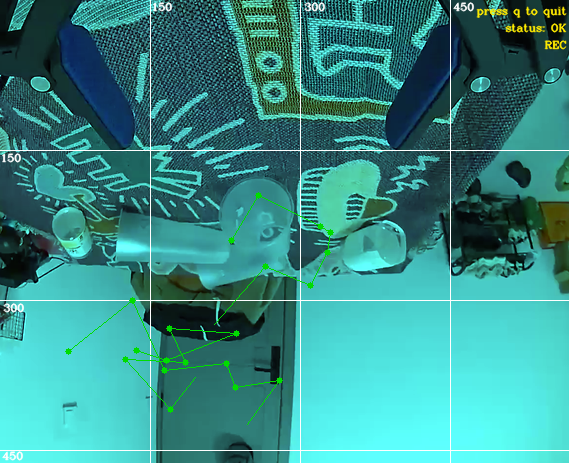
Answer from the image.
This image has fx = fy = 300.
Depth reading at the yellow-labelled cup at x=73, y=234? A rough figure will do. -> 0.41 meters
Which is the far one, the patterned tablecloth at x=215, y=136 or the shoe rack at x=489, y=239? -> the shoe rack
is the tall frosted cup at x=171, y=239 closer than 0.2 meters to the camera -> no
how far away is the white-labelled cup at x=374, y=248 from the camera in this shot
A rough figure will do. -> 0.43 meters
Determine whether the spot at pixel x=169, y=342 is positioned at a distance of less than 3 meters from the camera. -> yes
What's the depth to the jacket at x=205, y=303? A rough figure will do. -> 1.18 meters
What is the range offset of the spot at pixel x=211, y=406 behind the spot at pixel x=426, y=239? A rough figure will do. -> 1.07 meters
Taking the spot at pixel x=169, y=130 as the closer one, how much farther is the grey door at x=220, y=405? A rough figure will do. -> 1.34 meters
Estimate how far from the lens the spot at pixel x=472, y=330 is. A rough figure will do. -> 1.61 meters
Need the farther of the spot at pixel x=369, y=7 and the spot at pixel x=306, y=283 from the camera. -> the spot at pixel x=306, y=283
